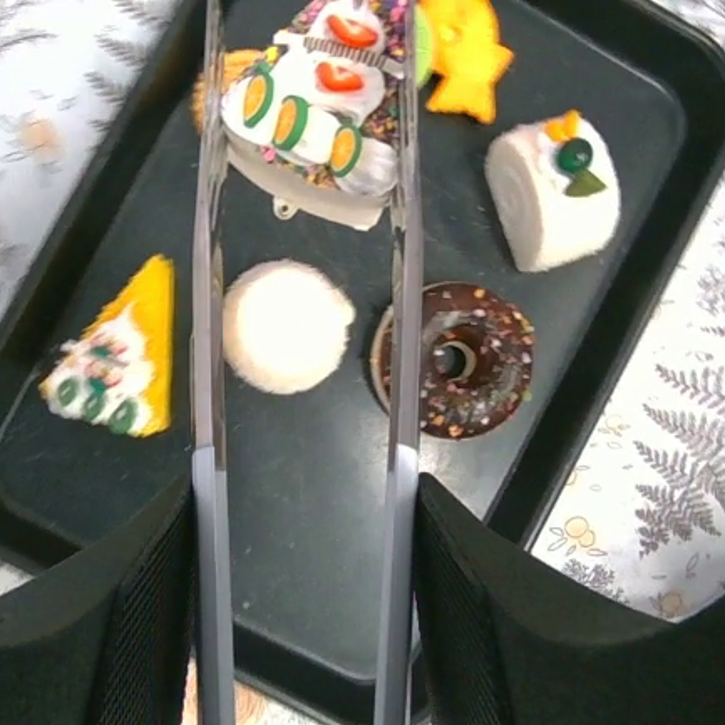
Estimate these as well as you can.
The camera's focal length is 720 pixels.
In camera coordinates, the white round cake at (287, 327) has a depth of 29.5 centimetres.
In camera coordinates, the white roll has a depth of 28.5 centimetres.
In camera coordinates, the yellow slice has a depth of 27.9 centimetres.
In camera coordinates, the chocolate donut has a depth of 31.6 centimetres.
In camera coordinates, the black tray has a depth of 32.3 centimetres.
In camera coordinates, the white toy cake at (312, 106) has a depth of 16.5 centimetres.
